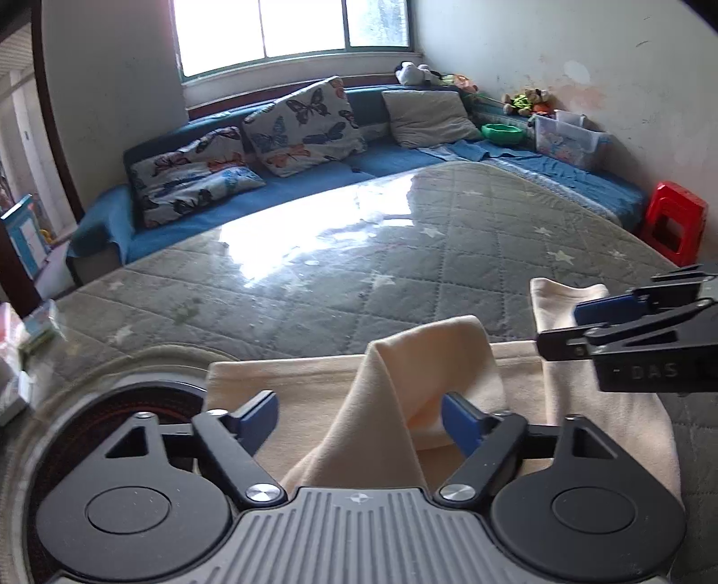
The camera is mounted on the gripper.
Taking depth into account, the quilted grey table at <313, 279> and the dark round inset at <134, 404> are 188 millimetres apart.
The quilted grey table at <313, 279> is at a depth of 295 millimetres.
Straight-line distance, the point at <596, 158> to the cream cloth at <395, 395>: 1993 millimetres.
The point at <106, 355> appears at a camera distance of 242 millimetres.
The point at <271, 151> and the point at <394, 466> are 1784 millimetres apart.
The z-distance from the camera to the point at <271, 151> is 1567 millimetres.
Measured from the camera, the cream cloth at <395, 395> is 147 millimetres away.
